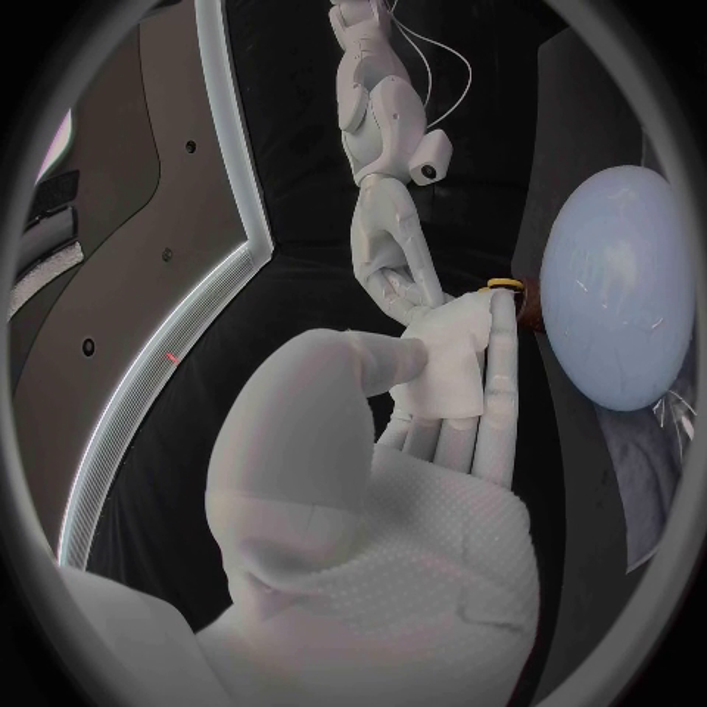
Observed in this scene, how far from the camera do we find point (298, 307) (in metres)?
1.032

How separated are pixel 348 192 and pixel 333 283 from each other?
1.498ft

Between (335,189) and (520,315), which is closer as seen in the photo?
(520,315)

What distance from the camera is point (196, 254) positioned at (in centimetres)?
92.8

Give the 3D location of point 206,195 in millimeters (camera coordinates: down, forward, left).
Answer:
(-801, 883, 929)

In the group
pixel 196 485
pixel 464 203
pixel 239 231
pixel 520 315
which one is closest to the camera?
pixel 520 315

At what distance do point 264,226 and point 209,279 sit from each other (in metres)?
0.544

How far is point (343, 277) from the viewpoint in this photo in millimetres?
1104

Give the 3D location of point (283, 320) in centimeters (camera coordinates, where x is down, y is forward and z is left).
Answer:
(-14.5, 99.5, 37.7)

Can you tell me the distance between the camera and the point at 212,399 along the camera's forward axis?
0.786 meters

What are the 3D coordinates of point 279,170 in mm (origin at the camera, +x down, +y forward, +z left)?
(-1032, 1099, 533)

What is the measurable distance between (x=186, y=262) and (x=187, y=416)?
0.716m

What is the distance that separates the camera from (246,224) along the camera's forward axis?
46.88 inches

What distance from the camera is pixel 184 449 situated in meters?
0.653

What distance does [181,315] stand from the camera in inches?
35.70

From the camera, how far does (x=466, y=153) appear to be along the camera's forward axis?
26.38 inches

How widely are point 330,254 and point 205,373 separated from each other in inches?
37.11

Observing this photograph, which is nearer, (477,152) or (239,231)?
(477,152)

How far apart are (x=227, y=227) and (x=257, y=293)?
0.444 m

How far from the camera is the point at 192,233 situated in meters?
0.871

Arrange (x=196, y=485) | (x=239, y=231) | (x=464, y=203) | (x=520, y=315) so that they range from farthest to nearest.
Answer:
(x=239, y=231), (x=464, y=203), (x=196, y=485), (x=520, y=315)

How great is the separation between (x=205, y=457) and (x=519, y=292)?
1079mm

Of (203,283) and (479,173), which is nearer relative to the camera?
(479,173)
